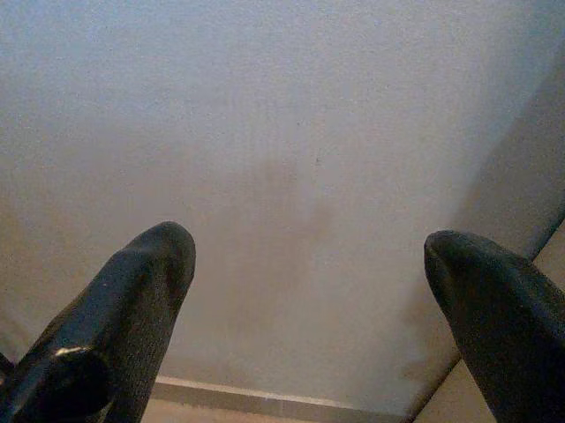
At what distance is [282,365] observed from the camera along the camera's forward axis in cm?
64.6

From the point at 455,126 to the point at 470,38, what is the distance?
2.99 inches

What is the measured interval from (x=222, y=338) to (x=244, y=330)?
52 millimetres

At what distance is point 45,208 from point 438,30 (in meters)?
0.46

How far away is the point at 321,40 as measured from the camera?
0.28m

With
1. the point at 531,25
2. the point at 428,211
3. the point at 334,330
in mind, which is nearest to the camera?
the point at 531,25

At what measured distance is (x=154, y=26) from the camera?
285 millimetres

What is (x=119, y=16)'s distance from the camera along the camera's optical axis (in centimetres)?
28.2

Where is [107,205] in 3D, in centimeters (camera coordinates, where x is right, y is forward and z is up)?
(-20.5, 42.2, 0.2)

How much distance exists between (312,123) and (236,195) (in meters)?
0.12

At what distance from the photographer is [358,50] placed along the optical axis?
287mm

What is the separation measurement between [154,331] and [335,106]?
280mm

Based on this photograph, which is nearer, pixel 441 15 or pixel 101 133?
pixel 441 15

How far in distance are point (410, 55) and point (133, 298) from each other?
292 millimetres

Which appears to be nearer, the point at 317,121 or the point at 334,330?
the point at 317,121

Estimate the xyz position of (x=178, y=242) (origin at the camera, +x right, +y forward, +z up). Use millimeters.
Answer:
(-27, 94, -9)

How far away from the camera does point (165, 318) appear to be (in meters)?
0.08

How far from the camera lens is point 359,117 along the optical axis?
0.32 meters

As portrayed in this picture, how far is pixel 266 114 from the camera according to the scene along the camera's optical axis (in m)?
0.33

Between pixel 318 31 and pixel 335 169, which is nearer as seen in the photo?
pixel 318 31

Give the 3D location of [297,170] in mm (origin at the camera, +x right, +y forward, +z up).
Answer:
(18, 366, 38)

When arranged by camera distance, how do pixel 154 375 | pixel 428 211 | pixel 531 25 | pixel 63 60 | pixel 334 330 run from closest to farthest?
pixel 154 375 → pixel 531 25 → pixel 63 60 → pixel 428 211 → pixel 334 330

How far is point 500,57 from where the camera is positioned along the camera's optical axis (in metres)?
0.28
